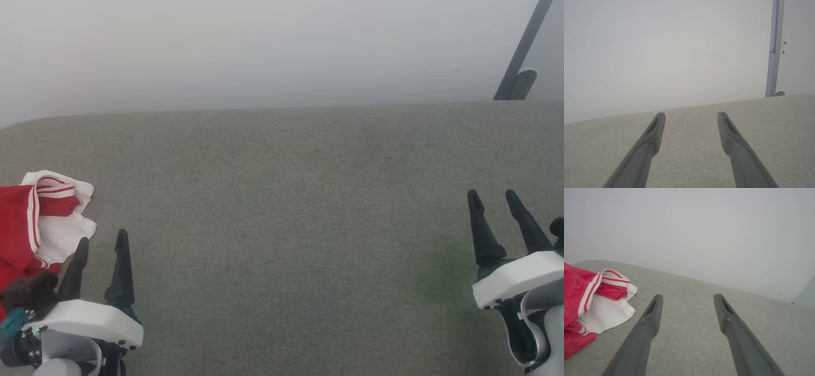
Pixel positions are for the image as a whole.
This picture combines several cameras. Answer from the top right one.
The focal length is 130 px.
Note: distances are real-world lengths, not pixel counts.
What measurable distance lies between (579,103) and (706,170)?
29.60 inches

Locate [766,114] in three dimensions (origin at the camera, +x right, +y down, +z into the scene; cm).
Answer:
(19.9, 5.3, 33.4)

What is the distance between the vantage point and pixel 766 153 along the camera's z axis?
0.241m

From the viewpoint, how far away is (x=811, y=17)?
18.48 inches

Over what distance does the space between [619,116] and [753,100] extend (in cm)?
50.0

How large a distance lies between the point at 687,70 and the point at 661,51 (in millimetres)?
136

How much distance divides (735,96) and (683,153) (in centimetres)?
42.1

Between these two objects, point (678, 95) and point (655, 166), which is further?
point (678, 95)

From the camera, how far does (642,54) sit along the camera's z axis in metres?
0.538

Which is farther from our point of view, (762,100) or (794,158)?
(762,100)

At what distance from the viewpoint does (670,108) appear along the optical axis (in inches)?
25.64

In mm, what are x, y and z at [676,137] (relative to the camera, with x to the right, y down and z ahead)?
(-33, 109, 326)

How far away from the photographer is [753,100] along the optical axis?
0.403 metres

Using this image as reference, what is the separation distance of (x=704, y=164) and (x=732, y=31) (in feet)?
1.538

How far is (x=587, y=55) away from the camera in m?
0.546

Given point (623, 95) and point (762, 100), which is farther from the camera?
point (623, 95)

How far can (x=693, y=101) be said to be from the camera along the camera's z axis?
2.071 ft

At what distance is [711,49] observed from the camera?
1.714 ft

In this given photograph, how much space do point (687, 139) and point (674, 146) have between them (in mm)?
36

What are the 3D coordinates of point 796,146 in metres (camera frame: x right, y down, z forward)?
(0.204, 0.101, 0.241)

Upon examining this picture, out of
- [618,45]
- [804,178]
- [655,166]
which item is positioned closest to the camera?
[804,178]

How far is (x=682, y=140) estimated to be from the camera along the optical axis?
31.1 centimetres

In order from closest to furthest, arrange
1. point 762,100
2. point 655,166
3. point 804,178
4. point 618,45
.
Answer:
point 804,178, point 655,166, point 762,100, point 618,45
